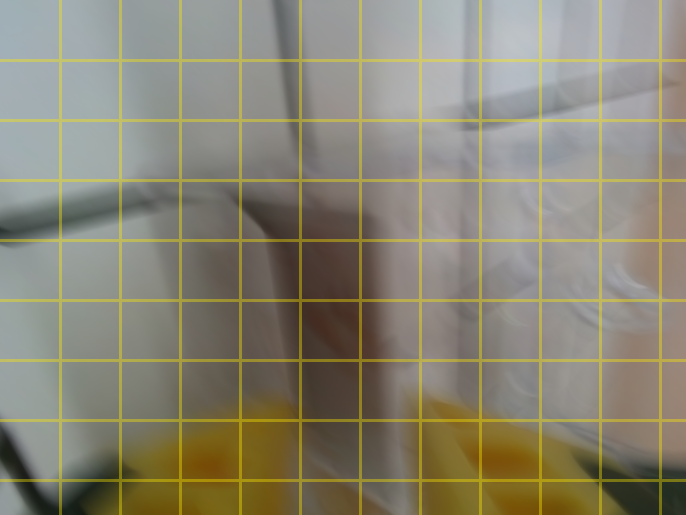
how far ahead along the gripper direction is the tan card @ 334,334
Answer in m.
Roughly 0.02 m.
